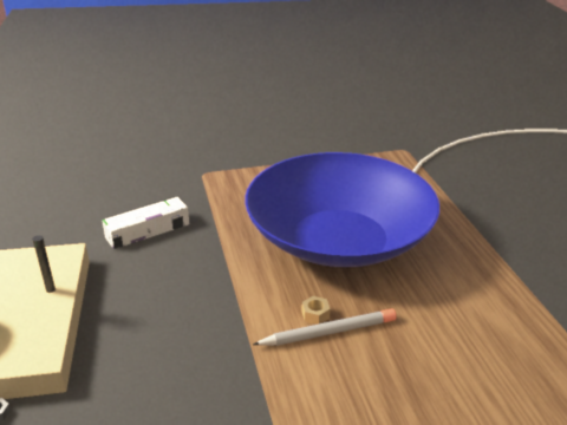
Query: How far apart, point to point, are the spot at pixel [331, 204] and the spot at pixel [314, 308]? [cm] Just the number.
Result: 14.4
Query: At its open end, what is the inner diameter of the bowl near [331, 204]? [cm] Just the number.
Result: 16.3
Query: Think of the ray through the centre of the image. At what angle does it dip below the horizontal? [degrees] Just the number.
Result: 33
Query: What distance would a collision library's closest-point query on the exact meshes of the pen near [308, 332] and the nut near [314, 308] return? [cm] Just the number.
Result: 0.5
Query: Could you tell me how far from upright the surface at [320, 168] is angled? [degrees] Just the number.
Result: 37
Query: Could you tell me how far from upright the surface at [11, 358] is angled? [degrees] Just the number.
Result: 90
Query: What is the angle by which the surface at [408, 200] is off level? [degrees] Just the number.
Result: 45
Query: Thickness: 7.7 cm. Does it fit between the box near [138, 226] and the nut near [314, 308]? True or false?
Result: true
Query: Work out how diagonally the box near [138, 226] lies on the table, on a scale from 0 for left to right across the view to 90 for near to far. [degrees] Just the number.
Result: 33
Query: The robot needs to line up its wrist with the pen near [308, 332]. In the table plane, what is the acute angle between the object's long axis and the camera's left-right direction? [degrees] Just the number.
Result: 16
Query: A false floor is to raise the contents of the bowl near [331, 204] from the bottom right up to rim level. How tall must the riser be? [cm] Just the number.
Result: 4.0
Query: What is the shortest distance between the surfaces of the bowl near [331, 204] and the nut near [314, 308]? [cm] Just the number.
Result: 2.7
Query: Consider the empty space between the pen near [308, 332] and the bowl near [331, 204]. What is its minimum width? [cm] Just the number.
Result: 3.8
